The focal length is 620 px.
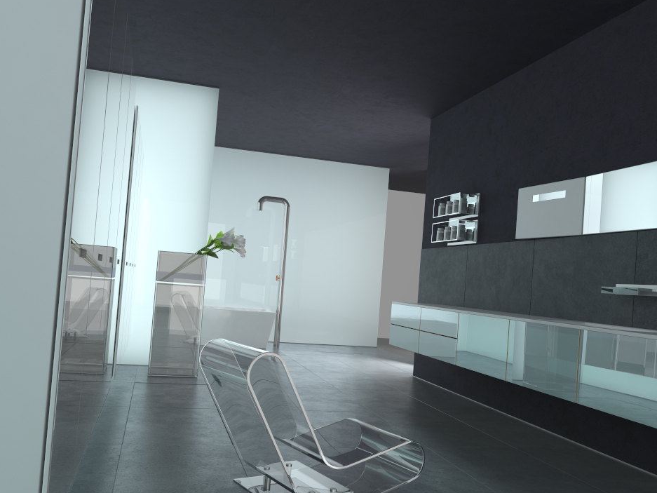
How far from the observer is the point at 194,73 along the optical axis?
313 inches

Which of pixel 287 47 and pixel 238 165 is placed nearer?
pixel 287 47

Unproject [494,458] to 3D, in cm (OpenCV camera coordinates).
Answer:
(128, 164, 476)

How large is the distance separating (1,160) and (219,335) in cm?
937

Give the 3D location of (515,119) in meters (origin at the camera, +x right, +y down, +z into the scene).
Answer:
(2.09, -1.42, 7.03)

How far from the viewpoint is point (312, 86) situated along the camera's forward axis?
8.13m

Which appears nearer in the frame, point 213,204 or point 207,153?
point 207,153

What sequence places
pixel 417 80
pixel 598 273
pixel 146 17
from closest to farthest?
pixel 598 273 < pixel 146 17 < pixel 417 80

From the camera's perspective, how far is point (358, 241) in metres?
12.9

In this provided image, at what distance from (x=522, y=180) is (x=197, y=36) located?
3.82 meters

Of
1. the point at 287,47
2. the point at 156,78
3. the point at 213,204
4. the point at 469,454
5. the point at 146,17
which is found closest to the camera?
the point at 469,454

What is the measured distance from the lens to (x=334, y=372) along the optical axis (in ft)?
29.0

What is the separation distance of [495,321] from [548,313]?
2.54ft

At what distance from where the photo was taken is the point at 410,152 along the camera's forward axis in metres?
11.6

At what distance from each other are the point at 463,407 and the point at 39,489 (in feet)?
18.5

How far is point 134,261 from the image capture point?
6.97m

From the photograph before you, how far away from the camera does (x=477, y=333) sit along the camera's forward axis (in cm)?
590

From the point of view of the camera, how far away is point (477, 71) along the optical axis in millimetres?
7171

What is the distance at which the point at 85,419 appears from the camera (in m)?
2.74

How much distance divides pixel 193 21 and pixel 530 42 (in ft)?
11.1

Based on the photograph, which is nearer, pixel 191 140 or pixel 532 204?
pixel 532 204

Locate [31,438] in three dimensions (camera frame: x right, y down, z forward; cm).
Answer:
(-87, 56, 179)

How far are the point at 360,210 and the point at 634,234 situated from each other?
8142 mm
